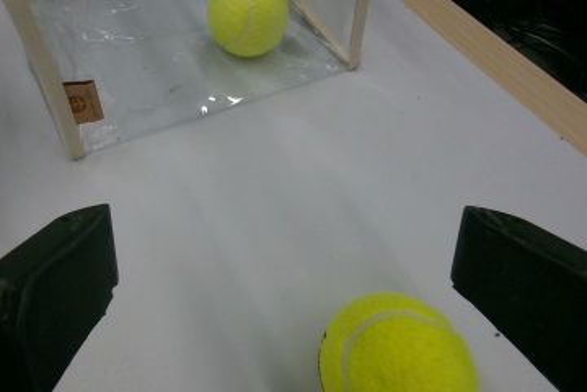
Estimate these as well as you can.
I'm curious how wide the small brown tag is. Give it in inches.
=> 0.6in
